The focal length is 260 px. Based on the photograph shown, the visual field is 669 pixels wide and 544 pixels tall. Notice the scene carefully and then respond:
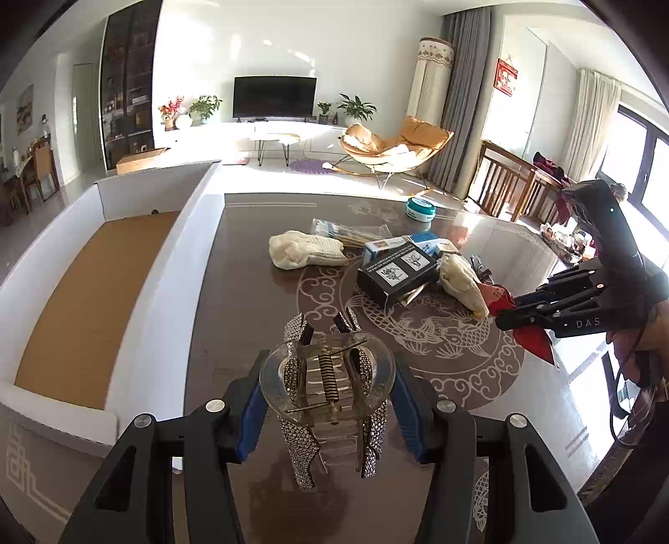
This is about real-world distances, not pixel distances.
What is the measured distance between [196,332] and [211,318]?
2.5 cm

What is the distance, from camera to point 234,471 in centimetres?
16.2

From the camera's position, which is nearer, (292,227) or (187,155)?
(292,227)

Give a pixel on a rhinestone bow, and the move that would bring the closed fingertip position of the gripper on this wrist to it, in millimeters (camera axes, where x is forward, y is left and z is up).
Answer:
[330,393], offset (-35, -1, -6)

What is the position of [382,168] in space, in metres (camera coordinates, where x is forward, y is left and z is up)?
(1.776, -0.415, 0.927)

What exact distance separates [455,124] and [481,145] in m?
0.370

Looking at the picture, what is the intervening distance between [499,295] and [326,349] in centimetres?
18.3

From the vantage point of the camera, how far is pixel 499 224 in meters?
0.644

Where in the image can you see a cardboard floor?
(96,285)

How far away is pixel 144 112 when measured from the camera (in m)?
1.783

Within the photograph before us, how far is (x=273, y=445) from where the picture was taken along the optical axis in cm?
18.5

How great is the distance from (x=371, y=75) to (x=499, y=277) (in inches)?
113.10

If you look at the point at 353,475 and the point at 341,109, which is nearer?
the point at 353,475

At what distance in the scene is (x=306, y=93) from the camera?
2.161 meters

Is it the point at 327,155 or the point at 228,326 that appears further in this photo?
the point at 327,155

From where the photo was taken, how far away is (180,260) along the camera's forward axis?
218mm

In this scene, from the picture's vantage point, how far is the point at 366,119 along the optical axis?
241.0 cm

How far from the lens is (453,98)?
1.919 metres

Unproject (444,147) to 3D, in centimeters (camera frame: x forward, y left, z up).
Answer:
(226.3, -126.0, 154.5)
